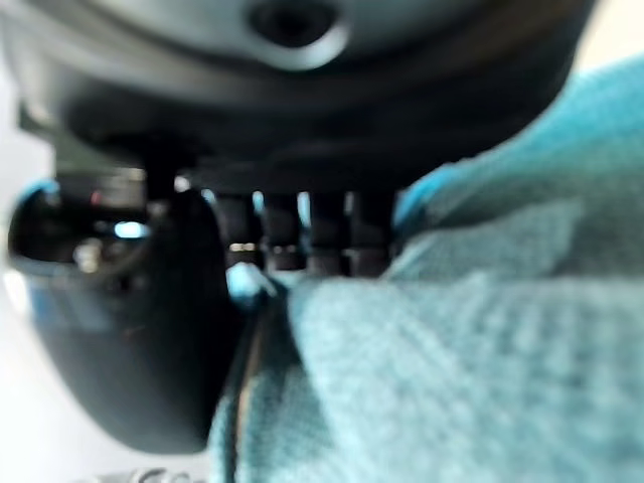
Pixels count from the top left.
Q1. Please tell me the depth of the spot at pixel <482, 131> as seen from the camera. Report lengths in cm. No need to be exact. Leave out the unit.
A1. 6

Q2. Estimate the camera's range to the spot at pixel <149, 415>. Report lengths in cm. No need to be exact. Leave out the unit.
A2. 6

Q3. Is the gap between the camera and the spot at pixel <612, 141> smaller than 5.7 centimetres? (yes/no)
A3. no

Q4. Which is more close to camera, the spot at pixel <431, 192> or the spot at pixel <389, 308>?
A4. spot at pixel <389, 308>

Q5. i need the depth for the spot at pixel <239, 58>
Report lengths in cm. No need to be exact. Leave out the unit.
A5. 4

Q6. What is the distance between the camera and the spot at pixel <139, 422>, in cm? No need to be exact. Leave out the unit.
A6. 6

